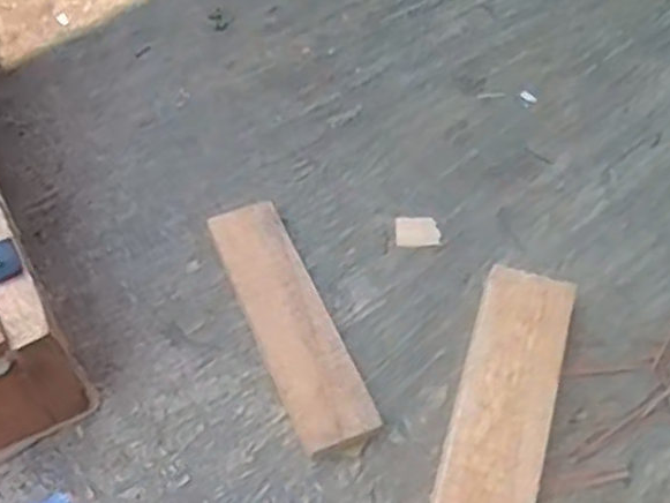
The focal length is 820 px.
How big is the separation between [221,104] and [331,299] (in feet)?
0.70

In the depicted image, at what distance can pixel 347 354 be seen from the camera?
588 millimetres

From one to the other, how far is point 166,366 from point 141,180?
0.546ft

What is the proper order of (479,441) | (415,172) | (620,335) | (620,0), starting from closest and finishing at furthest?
(479,441)
(620,335)
(415,172)
(620,0)

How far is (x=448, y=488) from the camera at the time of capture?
53.5 centimetres

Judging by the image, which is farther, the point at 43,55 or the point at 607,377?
the point at 43,55

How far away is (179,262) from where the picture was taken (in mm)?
641

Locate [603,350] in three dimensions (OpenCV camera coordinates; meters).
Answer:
(0.198, 0.073, 0.614)

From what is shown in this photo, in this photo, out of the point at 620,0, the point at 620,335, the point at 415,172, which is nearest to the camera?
the point at 620,335

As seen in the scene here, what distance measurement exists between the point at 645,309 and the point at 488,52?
27.4 cm

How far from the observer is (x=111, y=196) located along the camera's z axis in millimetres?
666

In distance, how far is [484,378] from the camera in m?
0.57

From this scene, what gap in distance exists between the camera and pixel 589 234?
66.3 cm

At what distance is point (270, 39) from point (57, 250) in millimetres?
278

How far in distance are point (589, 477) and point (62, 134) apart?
19.65 inches

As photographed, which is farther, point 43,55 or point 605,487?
point 43,55

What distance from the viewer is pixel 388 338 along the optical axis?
61.7 cm

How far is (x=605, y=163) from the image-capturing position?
69.4 centimetres

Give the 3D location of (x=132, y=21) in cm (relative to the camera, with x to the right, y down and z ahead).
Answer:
(-19.0, -21.5, 76.0)

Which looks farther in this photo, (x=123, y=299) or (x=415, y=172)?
(x=415, y=172)

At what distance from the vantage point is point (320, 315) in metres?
0.60

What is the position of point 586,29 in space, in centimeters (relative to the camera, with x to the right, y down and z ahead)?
(23.1, -20.4, 76.4)

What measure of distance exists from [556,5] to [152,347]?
1.608 feet
